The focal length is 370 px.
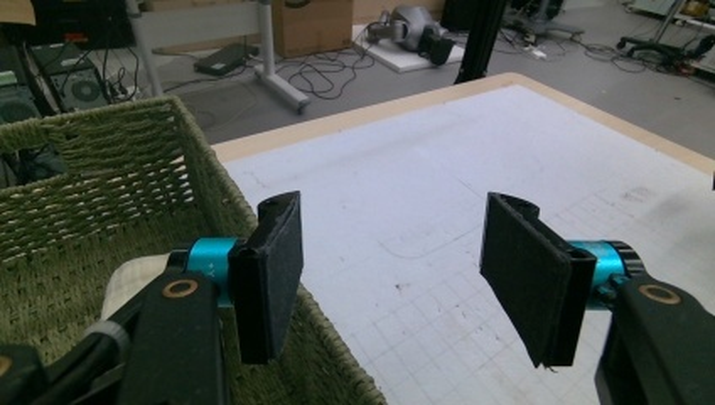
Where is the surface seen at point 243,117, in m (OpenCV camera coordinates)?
(-0.550, -0.409, 1.760)

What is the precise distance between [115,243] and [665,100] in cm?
305.4

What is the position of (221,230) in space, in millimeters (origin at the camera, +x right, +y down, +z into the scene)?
(-106, 22, 286)

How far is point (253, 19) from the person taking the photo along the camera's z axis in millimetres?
1796

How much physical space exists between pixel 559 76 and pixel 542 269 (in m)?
2.893

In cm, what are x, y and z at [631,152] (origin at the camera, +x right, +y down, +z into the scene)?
(40.1, -7.3, 53.2)

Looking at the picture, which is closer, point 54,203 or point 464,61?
point 54,203

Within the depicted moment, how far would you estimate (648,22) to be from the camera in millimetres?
3764

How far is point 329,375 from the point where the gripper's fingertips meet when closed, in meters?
0.089

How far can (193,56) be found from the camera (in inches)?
89.19

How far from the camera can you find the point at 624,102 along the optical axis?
7.385ft

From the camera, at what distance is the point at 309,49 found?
7.984 ft

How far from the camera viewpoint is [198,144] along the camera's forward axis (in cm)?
25.4

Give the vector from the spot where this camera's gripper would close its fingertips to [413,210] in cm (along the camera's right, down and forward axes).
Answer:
(5.1, 0.1, 28.2)

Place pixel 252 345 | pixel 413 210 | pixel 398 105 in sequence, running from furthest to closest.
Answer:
pixel 398 105 → pixel 413 210 → pixel 252 345

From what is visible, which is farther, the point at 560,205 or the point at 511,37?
the point at 511,37

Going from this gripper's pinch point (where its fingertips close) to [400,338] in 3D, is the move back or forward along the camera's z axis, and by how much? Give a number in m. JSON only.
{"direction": "forward", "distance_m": 0.169}

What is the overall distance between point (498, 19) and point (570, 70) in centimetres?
157.6

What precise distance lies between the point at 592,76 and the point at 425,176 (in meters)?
2.746

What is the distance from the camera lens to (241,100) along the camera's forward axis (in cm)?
188.4

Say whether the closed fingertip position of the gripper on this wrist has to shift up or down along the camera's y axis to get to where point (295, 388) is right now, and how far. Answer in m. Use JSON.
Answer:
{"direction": "down", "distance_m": 0.116}

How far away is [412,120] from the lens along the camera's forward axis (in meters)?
0.548

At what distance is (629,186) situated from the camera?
0.465m

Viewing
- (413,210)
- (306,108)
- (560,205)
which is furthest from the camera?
(306,108)

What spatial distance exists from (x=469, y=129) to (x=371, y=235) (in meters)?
0.276

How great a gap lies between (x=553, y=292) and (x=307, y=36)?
2.570 m
